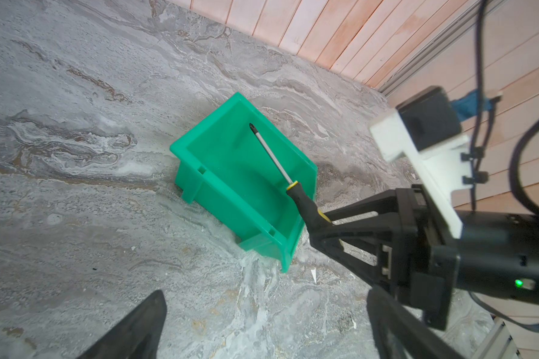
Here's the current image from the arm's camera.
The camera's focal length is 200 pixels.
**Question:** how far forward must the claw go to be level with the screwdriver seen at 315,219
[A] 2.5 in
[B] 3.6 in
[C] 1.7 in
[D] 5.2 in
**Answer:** [B] 3.6 in

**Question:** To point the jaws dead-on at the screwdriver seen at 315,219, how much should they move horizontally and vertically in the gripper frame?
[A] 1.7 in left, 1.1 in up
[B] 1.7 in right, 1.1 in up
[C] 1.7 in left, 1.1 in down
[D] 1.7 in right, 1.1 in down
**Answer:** [D] 1.7 in right, 1.1 in down

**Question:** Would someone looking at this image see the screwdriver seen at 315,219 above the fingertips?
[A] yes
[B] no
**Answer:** [A] yes

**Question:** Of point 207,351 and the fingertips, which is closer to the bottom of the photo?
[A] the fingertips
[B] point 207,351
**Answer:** [B] point 207,351

